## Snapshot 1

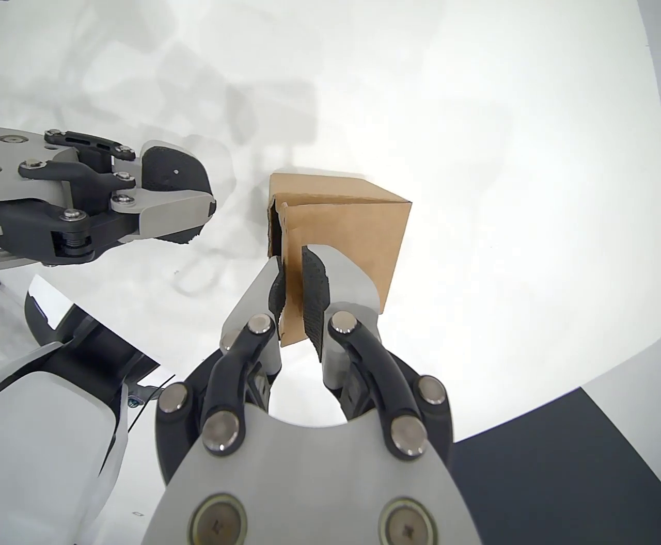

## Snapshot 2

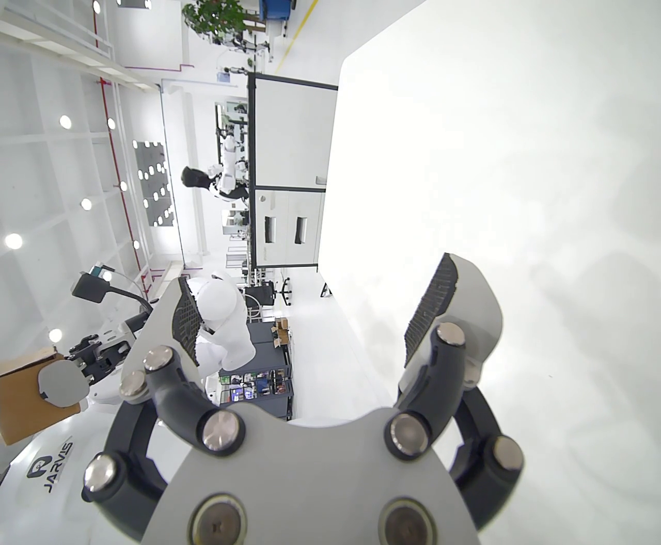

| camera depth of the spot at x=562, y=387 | 18.0 cm |
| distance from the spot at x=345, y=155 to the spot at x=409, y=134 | 25.0 cm |
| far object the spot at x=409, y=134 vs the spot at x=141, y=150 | The spot at x=141, y=150 |
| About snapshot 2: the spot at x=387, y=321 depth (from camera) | 44.1 cm |
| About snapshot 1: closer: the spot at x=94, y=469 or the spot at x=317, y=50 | The spot at x=317, y=50 |
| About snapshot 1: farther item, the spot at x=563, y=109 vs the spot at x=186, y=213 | The spot at x=563, y=109 |
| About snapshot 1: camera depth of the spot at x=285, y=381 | 34.0 cm |
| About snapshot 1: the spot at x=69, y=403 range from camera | 31.7 cm |
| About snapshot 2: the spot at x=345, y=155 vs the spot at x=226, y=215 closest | The spot at x=345, y=155 |
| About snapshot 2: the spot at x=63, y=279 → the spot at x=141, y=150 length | 325.9 cm |
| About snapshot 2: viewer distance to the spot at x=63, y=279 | 440.6 cm |
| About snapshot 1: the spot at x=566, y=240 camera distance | 23.6 cm |
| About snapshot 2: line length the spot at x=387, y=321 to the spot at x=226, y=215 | 644.8 cm |
